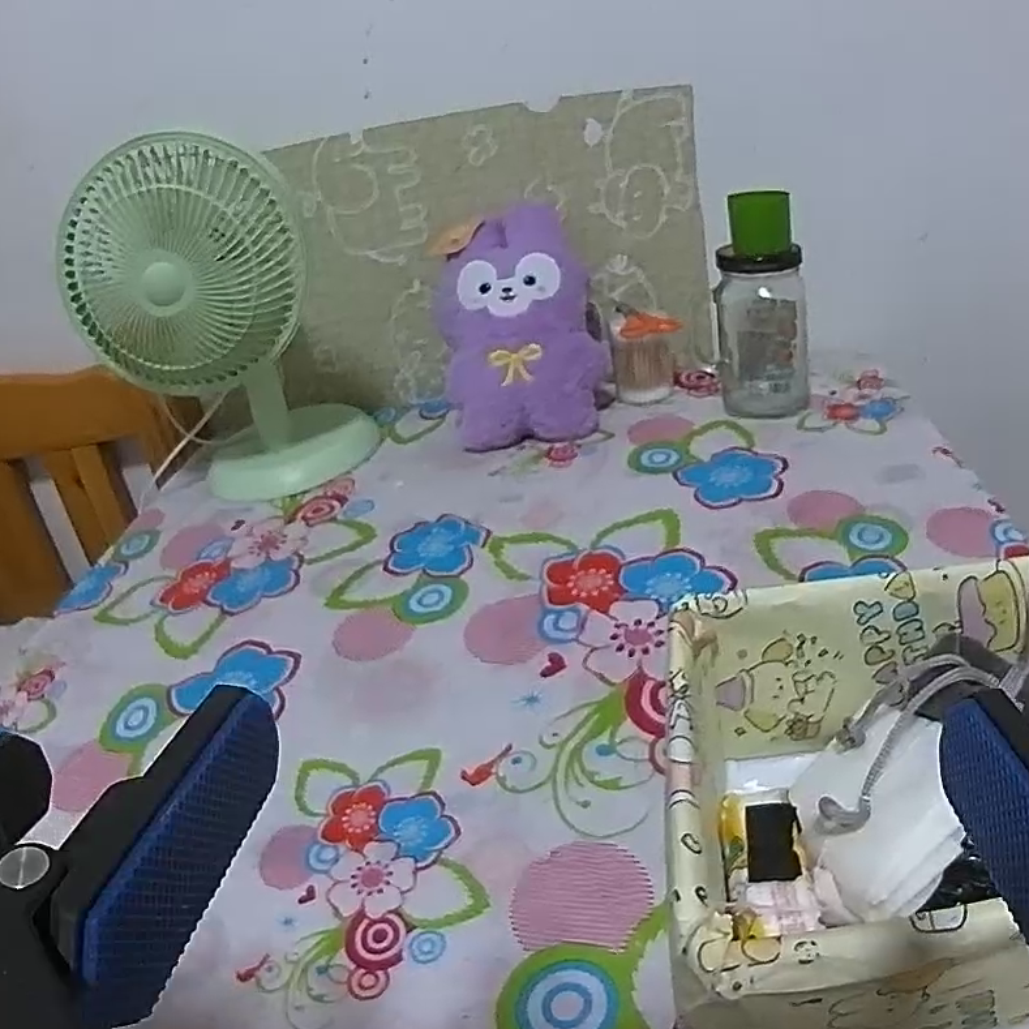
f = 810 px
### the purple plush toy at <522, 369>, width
12.5 cm

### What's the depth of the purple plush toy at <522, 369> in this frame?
65.8 cm

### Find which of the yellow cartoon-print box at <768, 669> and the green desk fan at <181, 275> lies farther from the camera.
The green desk fan

